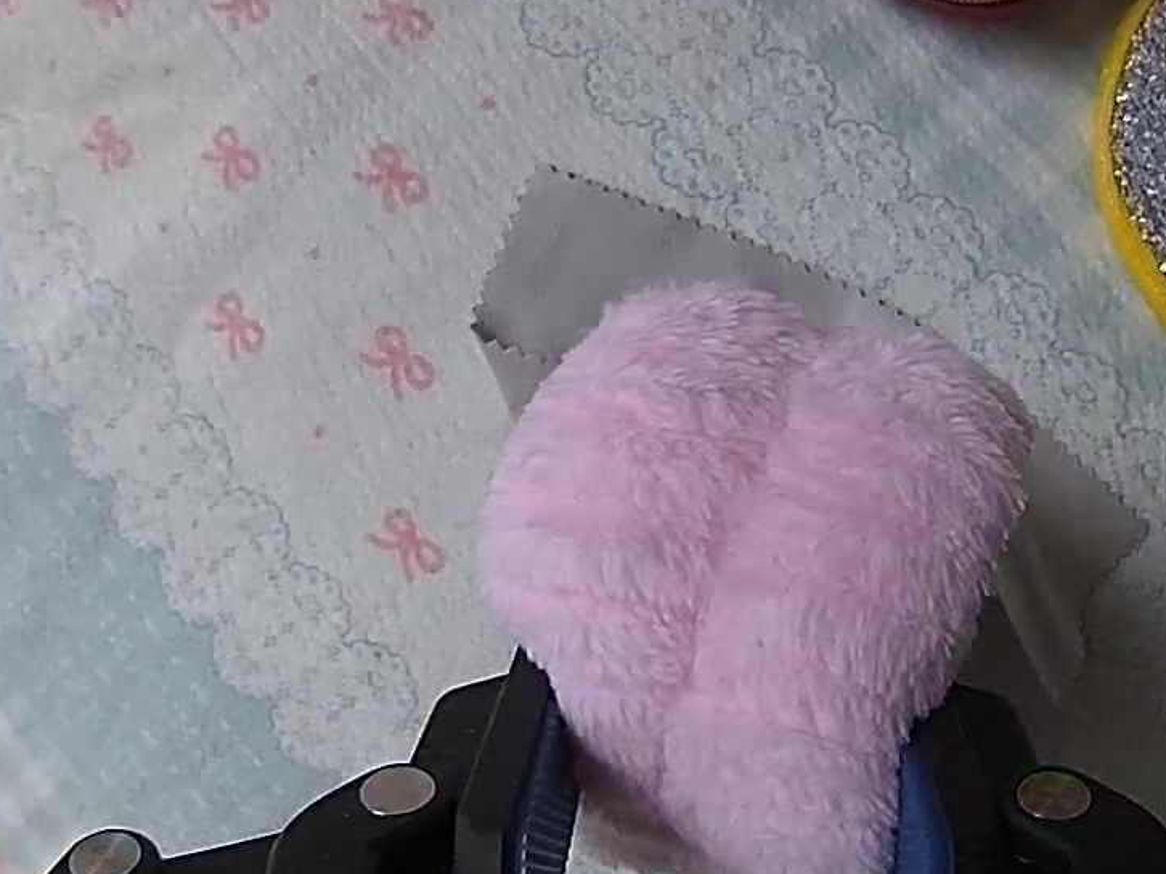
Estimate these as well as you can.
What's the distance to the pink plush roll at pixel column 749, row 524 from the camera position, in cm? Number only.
9.0
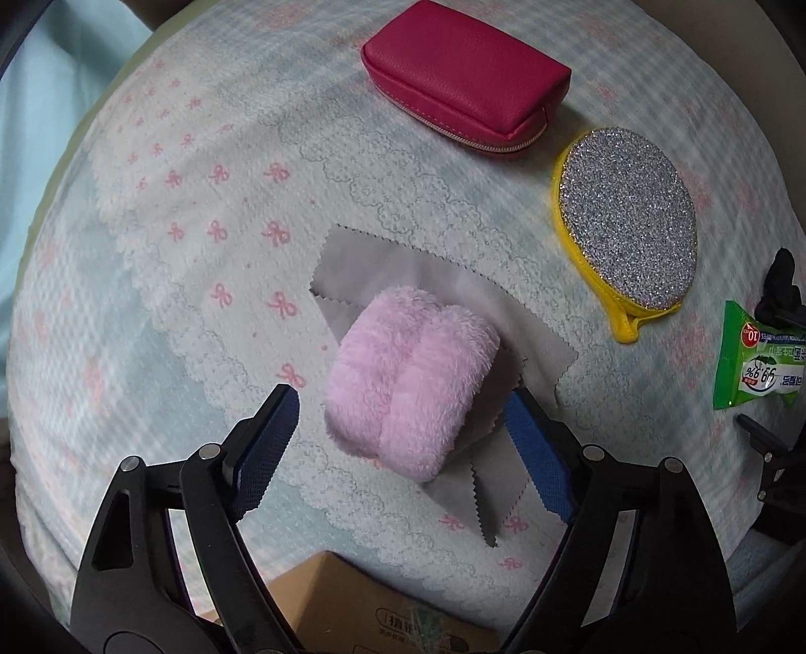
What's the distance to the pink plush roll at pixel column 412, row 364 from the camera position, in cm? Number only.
10.0
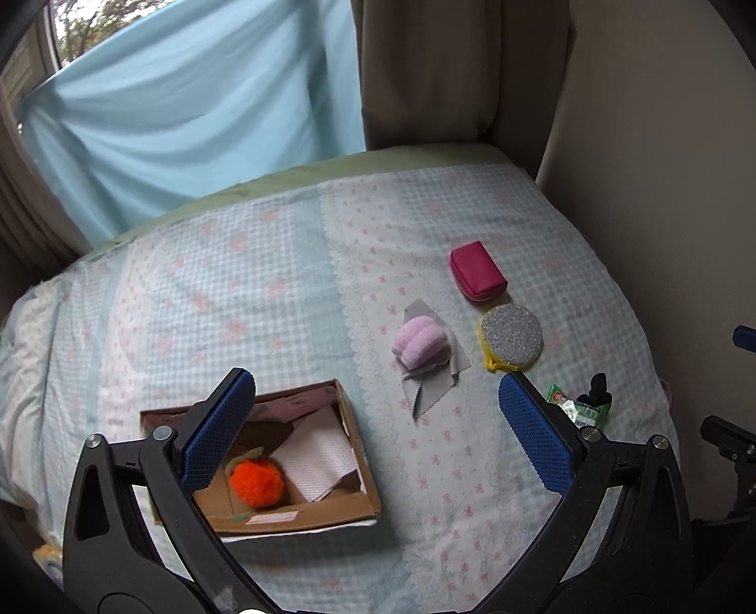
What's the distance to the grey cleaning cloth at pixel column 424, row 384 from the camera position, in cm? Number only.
40.5
